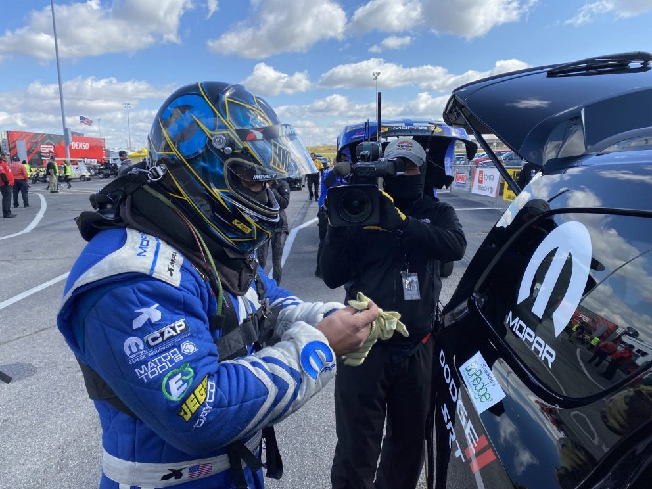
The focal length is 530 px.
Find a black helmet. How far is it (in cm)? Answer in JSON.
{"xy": [225, 159], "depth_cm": 119.0}
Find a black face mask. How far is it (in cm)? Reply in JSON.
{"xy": [405, 188], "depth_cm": 180.1}
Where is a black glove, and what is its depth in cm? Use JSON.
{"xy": [389, 215], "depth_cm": 160.1}
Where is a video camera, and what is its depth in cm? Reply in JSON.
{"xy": [361, 188], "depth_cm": 159.1}
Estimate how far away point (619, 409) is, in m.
0.808
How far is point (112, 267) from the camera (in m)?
0.953
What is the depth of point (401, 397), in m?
1.656
